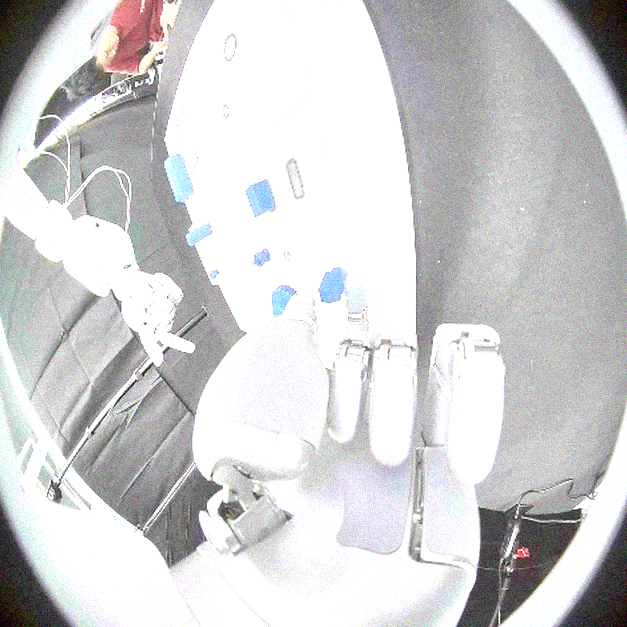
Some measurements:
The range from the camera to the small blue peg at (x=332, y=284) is 135 mm.
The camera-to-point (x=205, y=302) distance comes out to 632 mm.
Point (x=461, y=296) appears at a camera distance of 97 mm.
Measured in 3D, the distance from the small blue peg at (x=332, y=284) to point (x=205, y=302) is 659 mm.
